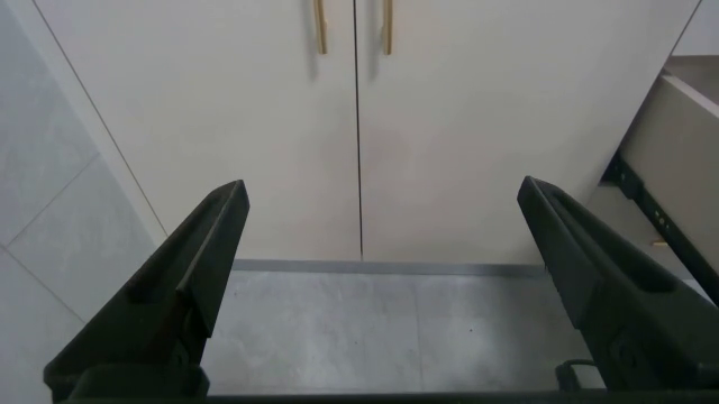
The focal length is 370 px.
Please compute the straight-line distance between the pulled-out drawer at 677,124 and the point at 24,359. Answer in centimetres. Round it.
87
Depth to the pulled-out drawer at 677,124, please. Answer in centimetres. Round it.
44
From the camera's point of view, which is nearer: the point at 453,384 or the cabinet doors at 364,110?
cabinet doors at 364,110
